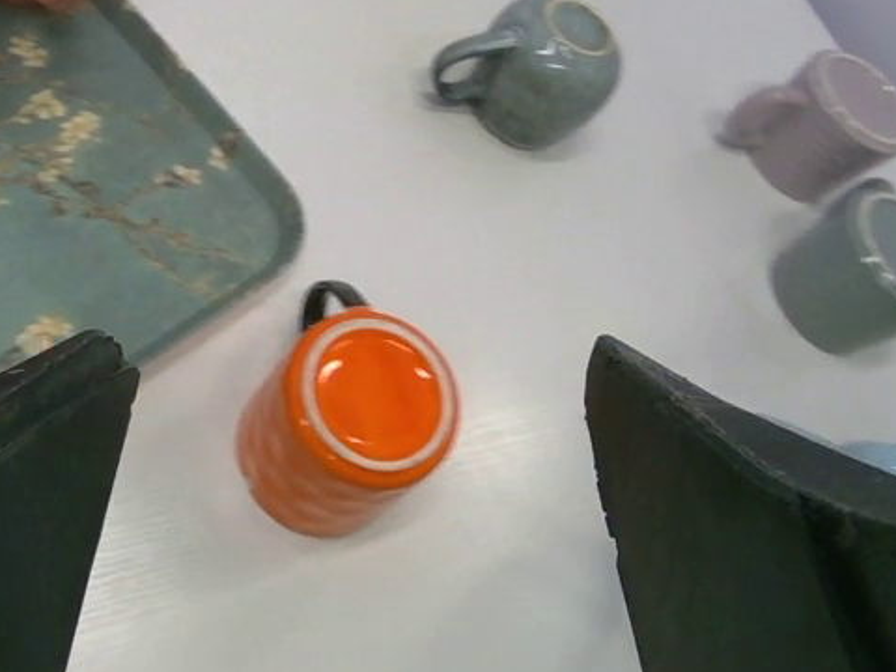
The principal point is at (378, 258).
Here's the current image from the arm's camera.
how far is the orange mug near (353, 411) from the camera along each axis (x forward, y right, z down)? give three numbers in cm.
Answer:
(34.4, -1.1, 6.5)
